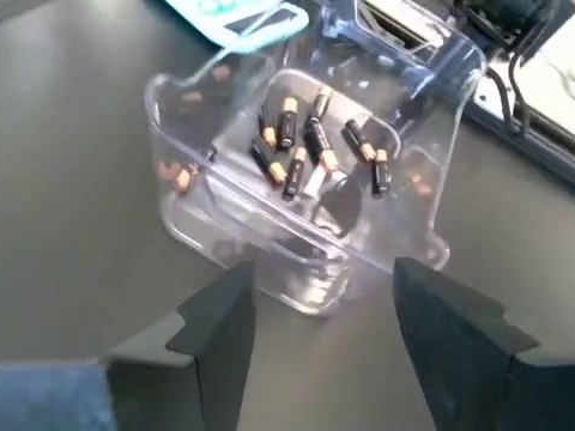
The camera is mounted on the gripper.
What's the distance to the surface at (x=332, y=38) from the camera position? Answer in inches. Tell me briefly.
Somewhere near 16.5 in.
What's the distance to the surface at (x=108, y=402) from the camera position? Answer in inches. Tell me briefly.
Somewhere near 1.7 in.
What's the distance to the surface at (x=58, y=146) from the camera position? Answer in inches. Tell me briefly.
Somewhere near 11.0 in.
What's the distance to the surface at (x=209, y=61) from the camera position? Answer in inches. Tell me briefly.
Somewhere near 14.7 in.
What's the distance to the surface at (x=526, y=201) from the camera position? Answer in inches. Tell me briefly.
Somewhere near 16.5 in.
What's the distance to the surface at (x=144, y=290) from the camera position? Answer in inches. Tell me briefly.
Somewhere near 9.7 in.
